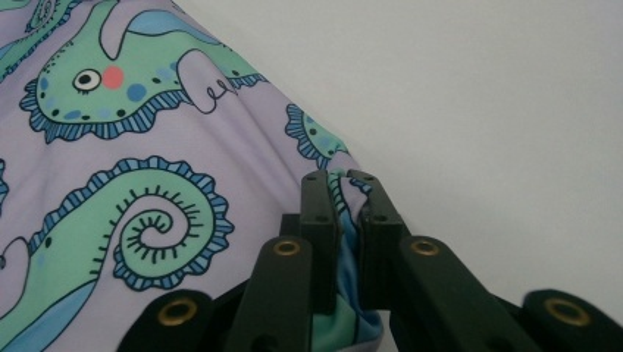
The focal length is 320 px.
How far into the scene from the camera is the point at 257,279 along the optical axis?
2.44 inches

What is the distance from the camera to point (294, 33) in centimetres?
16.7

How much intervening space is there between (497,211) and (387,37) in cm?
10.2

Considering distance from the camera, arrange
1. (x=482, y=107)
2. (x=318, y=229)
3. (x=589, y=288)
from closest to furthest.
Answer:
1. (x=318, y=229)
2. (x=589, y=288)
3. (x=482, y=107)

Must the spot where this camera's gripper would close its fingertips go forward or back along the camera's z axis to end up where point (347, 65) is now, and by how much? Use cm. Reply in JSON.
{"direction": "forward", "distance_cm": 4.3}

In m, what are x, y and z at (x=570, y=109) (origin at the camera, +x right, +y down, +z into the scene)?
(0.117, -0.030, 0.142)

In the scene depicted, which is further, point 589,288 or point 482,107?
point 482,107

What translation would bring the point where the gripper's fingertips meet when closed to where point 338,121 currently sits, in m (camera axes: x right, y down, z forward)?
(0.003, -0.030, 0.024)

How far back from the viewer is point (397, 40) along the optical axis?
165mm

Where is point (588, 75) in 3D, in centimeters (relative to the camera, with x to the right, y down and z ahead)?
(13.4, -4.8, 15.3)

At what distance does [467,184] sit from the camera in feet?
0.404

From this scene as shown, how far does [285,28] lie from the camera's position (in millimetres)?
169

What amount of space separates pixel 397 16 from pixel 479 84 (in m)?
0.059

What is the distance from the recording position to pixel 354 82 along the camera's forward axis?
149 mm

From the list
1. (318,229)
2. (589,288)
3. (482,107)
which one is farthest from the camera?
(482,107)

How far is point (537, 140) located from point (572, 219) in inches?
1.42

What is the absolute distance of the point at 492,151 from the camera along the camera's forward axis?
131mm

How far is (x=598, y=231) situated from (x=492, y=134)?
5.0 centimetres

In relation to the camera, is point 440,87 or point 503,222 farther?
point 440,87

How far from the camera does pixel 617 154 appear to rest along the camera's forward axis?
13.0 cm

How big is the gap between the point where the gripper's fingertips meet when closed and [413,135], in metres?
0.048

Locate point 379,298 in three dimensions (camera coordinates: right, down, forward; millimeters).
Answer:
(17, 31, 80)

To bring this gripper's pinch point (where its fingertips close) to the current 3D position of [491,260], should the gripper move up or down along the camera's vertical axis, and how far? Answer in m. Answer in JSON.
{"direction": "down", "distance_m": 0.022}

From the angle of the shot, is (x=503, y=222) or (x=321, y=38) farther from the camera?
(x=321, y=38)

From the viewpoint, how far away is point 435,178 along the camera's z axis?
0.125 meters

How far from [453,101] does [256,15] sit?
0.372 feet

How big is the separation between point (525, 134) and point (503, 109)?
0.015 metres
